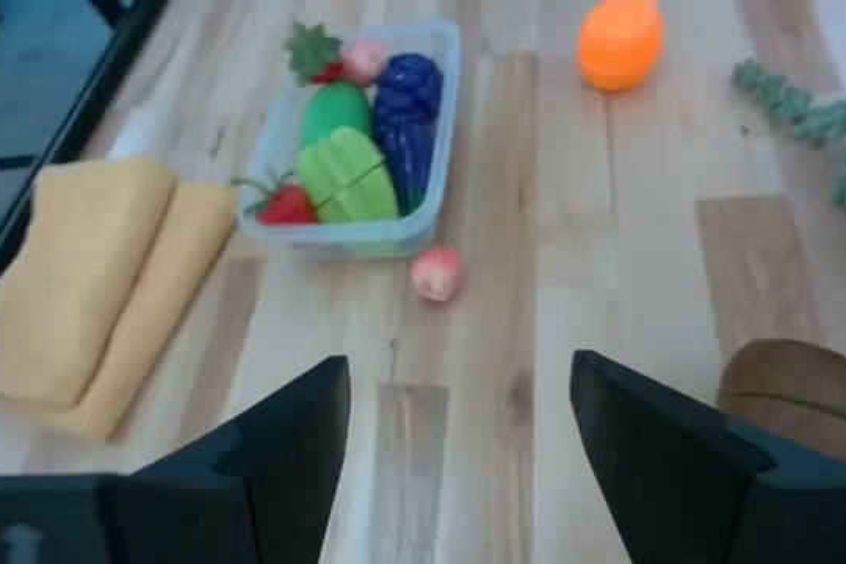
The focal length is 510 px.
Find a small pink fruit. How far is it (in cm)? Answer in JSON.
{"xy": [439, 268], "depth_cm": 27.9}
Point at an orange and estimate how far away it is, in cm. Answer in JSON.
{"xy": [622, 25], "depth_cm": 30.5}
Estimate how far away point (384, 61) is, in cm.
34.4
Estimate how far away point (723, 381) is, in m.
0.22
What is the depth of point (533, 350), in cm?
26.7
